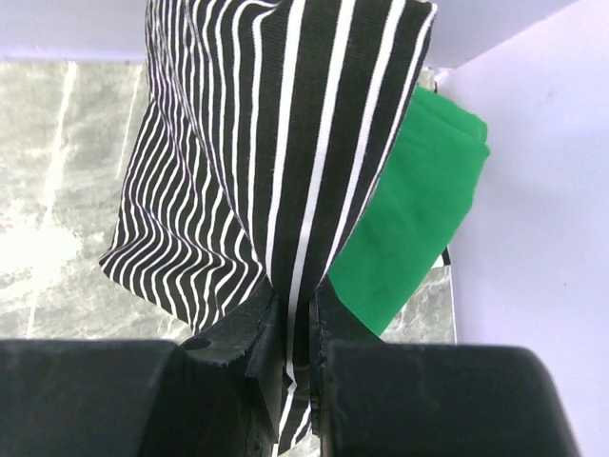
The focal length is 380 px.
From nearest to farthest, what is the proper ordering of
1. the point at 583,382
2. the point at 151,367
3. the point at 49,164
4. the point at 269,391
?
the point at 151,367 → the point at 269,391 → the point at 49,164 → the point at 583,382

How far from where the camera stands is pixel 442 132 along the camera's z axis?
11.46 inches

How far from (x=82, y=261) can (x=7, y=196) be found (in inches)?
2.62

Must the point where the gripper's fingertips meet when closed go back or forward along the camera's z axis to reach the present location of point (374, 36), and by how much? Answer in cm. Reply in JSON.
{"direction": "back", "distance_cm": 6.5}

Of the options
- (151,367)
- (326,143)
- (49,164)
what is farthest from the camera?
(49,164)

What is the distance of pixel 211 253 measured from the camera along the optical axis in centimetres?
18.6

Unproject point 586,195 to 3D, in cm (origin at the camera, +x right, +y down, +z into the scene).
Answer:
(21.1, -2.4, 28.4)

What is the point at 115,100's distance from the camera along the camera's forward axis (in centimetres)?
28.5

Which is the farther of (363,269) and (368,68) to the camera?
(363,269)

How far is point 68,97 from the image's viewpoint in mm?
274

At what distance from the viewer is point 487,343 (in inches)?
15.22

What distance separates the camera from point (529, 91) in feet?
1.046

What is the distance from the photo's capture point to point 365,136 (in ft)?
0.307

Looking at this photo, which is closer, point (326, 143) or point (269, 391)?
point (269, 391)

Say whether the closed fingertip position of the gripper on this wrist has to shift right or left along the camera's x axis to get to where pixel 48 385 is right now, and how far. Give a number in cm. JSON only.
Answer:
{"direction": "left", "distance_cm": 1.7}

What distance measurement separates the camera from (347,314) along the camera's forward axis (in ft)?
0.302

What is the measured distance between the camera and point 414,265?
0.304 m

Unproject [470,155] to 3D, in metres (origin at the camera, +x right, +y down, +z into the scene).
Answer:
(0.127, -0.057, 0.300)

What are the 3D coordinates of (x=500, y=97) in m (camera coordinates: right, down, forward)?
(0.176, -0.121, 0.346)

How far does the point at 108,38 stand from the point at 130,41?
1.4 cm

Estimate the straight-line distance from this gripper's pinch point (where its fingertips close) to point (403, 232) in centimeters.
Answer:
16.3

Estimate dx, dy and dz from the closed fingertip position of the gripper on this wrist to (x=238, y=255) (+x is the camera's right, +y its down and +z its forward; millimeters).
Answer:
(-29, -5, 27)

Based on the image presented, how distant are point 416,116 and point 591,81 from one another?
0.129 m

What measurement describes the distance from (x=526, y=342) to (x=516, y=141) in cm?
18.6

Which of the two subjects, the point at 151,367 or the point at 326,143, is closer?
the point at 151,367

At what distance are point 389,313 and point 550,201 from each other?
0.165 metres

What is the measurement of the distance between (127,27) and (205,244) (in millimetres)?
169
